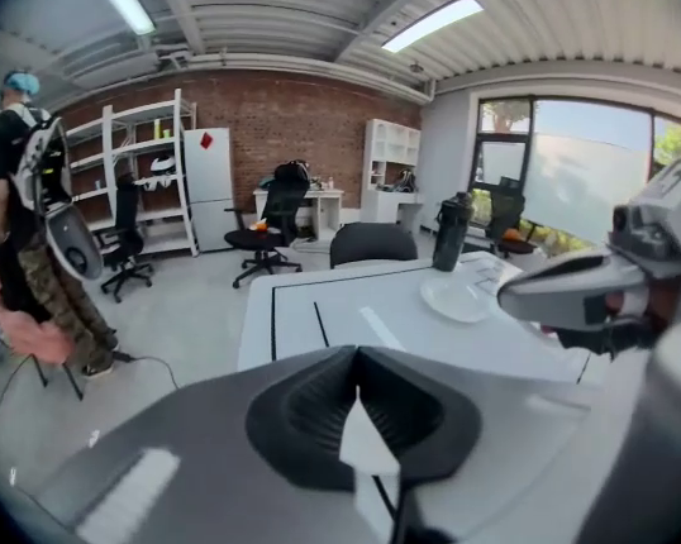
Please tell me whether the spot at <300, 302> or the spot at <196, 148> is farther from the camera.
spot at <196, 148>
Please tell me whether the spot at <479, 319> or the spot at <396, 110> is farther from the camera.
spot at <396, 110>
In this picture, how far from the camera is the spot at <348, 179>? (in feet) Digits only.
10.1
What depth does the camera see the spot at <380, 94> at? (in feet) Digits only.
8.1
